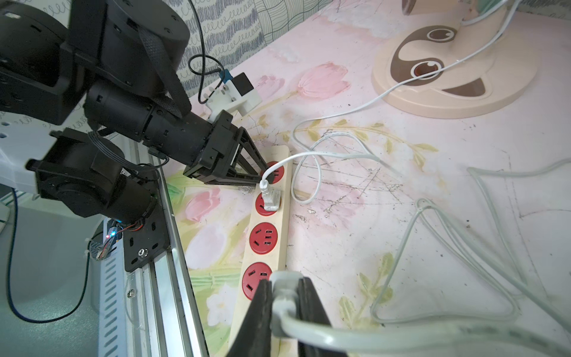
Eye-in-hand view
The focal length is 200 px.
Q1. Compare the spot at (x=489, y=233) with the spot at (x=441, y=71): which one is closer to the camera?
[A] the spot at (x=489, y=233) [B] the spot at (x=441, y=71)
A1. A

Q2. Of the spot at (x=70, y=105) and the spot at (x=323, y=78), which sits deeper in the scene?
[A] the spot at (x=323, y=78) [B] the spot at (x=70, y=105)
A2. A

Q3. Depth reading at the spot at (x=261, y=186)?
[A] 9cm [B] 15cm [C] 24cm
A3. C

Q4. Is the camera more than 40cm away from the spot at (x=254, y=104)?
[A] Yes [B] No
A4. B

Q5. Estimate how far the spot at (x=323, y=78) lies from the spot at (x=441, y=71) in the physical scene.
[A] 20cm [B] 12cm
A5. A

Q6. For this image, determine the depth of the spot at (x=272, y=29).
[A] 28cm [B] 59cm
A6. B

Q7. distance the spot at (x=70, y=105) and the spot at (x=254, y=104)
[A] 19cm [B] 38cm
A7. A

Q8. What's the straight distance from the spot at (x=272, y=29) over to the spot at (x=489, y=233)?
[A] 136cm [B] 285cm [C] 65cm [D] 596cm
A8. C

